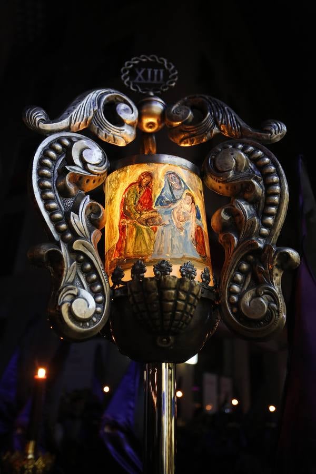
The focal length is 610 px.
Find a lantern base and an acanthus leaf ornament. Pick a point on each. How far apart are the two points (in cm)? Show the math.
Lantern base: at (163, 316), depth: about 89.8 cm
Acanthus leaf ornament: at (72, 231), depth: about 93.5 cm
Offset across the image: about 18.7 cm
Depth offset = 93.5 - 89.8 = 3.7 cm
Straight-line distance = sqrt(offset across the image^2 + depth offset^2) = sqrt(18.7^2 + 3.7^2) = 19.1 cm
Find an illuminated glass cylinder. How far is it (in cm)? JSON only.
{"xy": [155, 214], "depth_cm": 97.8}
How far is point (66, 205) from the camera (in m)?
0.95
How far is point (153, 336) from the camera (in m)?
0.92
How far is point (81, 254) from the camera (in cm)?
92.9
